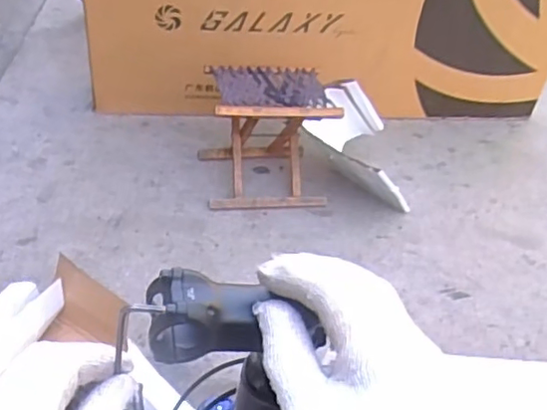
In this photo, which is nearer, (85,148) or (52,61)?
(85,148)

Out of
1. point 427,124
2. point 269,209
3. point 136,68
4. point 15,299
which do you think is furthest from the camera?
point 427,124

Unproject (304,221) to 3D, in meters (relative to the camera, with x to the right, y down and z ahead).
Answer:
(0.074, 0.040, 1.473)

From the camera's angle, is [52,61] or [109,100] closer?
[109,100]

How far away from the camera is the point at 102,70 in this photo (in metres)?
1.652

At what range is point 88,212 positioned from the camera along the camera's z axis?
4.669 ft

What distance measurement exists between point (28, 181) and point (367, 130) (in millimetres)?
879

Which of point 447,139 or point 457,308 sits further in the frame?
point 447,139

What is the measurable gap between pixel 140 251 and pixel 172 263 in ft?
0.264

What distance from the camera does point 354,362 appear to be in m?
0.315

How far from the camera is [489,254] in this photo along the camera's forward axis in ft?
4.773

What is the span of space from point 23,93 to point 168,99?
447 millimetres

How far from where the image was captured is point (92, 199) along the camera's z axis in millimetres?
1452

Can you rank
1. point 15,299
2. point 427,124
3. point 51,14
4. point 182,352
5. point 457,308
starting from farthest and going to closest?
point 51,14
point 427,124
point 457,308
point 15,299
point 182,352

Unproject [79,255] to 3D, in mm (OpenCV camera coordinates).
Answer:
(-422, 109, 1296)

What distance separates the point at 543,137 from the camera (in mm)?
1879

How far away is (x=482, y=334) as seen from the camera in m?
1.290

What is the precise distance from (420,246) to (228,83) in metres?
0.591

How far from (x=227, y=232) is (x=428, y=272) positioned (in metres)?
0.472

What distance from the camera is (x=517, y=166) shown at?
174.2 cm

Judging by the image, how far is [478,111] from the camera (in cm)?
186.3

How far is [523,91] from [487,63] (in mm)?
151

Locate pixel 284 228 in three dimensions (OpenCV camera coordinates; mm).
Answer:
(26, 56, 1455)
